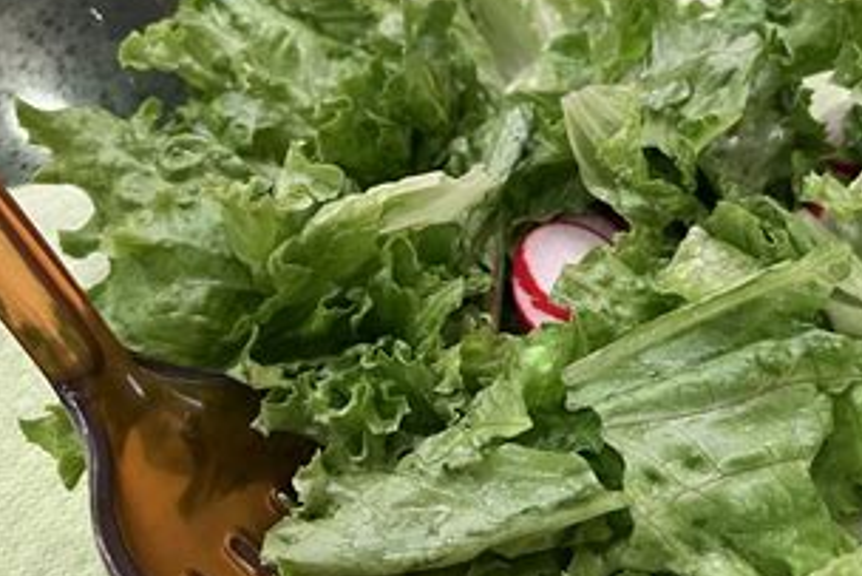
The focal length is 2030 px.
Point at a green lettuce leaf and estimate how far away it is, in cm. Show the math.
Position in the image: (432, 514)
Edge pixels: (265, 546), (616, 495)
Size in the image = √((616 - 265)² + (546 - 495)²) = 355 px
True size ≈ 6.9 cm
Distance = focal length · true size / size in the image = 2030 · 6.9 / 355 = 39.5 cm
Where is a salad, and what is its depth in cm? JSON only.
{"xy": [613, 316], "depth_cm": 41.6}
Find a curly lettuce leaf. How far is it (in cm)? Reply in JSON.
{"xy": [730, 429], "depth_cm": 39.7}
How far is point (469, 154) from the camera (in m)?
0.47
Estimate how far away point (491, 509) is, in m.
0.39
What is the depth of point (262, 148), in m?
0.47
